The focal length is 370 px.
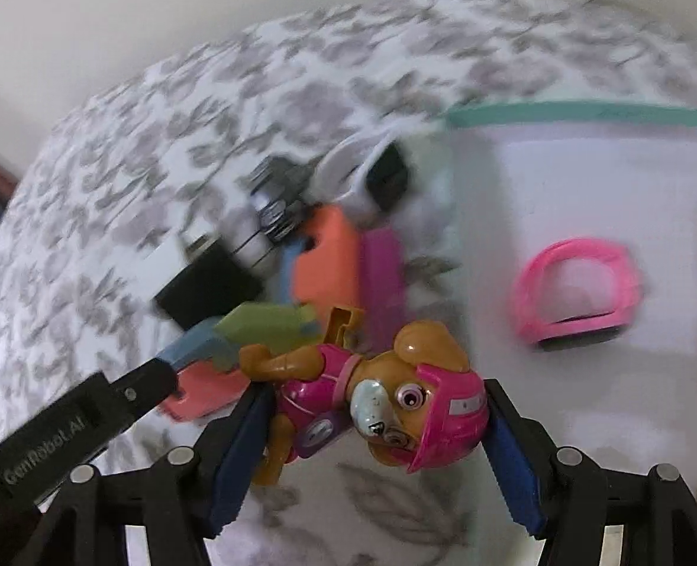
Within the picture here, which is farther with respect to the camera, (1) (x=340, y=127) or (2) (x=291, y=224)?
(1) (x=340, y=127)

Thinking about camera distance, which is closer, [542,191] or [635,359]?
[635,359]

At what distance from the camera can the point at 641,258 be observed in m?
0.144

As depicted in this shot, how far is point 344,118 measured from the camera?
0.240 m

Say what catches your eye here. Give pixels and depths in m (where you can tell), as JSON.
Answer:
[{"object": "pink watch band", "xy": [571, 297]}, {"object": "green-edged white tray", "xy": [589, 116], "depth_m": 0.164}]

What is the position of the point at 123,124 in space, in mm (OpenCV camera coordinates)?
(-296, -205, 375)

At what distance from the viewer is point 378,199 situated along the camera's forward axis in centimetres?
18.9

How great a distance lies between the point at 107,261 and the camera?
10.64 inches

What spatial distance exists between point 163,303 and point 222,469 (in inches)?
5.12

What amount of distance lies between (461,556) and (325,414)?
0.351ft

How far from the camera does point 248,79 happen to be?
306 millimetres

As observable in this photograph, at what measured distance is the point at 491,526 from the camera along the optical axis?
0.410 ft

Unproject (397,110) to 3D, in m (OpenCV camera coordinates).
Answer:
(0.032, -0.119, 0.228)

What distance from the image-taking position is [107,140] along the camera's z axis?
0.375m

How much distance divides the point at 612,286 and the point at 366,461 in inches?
5.79

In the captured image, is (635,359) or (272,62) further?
(272,62)

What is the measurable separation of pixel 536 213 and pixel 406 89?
0.443ft

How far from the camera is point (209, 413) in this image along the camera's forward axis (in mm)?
182
